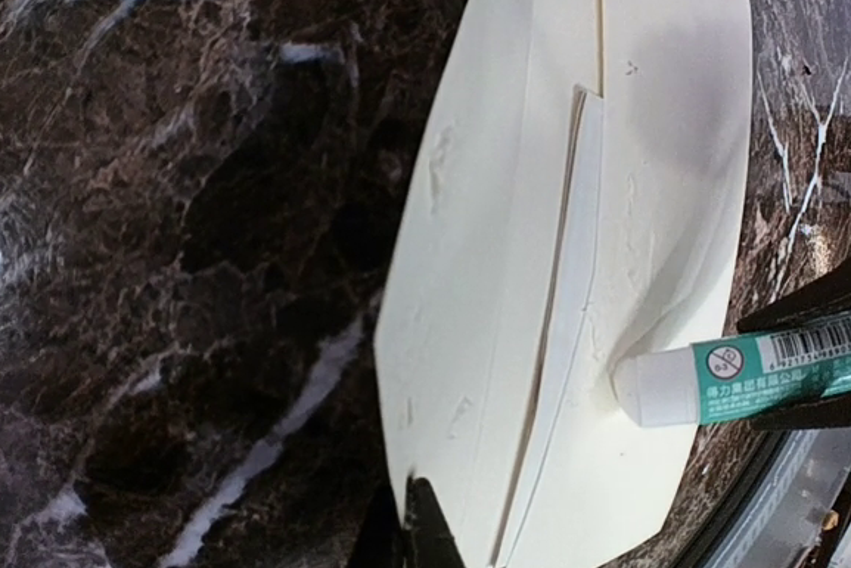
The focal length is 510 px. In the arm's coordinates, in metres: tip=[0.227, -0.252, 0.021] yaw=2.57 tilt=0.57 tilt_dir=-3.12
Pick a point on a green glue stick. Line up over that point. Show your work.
Green glue stick: pixel (735, 376)
Going straight down, the gripper lands at: (385, 478)
Error right in the image ≈ 0.081 m
Error up in the image ≈ 0.014 m
Image right, in the arm's axes = (cos(yaw), sin(yaw)) = (cos(2.57), sin(2.57)) = (-0.841, 0.541)
Image up, in the arm's axes = (-sin(yaw), cos(yaw)) = (-0.541, -0.841)
Move = error right × image right + error up × image up = 0.081 × (-0.841, 0.541) + 0.014 × (-0.541, -0.841) = (-0.076, 0.032) m
Goal = tip + move = (0.227, -0.252) + (-0.076, 0.032) = (0.151, -0.220) m
Distance to move = √((-0.076)² + 0.032²) = 0.082 m
Lined up to begin with (within 0.02 m)? 0.082 ≥ 0.02, so no
